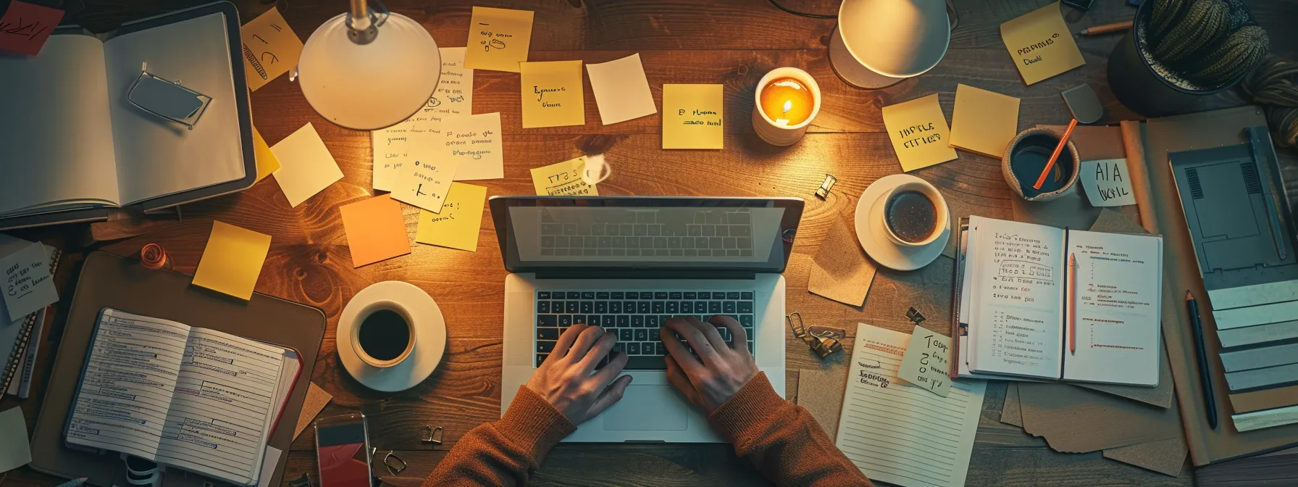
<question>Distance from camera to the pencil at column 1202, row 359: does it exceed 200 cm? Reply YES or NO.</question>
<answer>NO</answer>
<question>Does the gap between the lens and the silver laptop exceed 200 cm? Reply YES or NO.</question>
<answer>NO</answer>
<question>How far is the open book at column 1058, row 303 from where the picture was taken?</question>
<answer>Around 96 cm.</answer>
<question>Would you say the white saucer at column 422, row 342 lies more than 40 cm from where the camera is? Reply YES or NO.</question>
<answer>YES</answer>
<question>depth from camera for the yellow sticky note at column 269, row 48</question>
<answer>About 101 cm from the camera.</answer>
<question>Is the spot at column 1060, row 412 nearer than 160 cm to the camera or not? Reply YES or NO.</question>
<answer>YES</answer>
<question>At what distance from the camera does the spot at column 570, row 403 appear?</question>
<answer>Approximately 91 cm.</answer>
